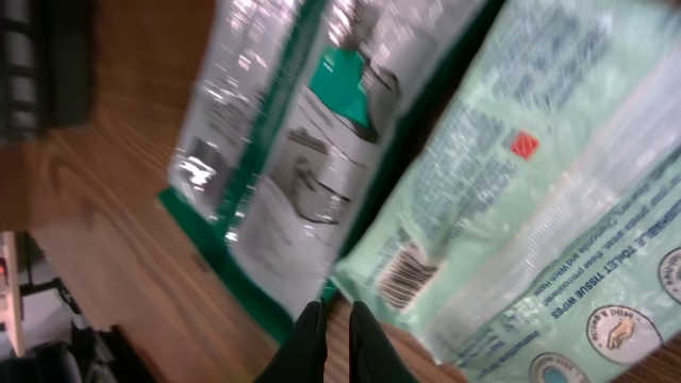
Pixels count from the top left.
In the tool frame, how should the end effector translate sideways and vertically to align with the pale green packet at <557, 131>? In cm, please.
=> right 5.8, up 4.8
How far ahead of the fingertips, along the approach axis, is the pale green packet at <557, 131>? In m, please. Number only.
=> 0.016
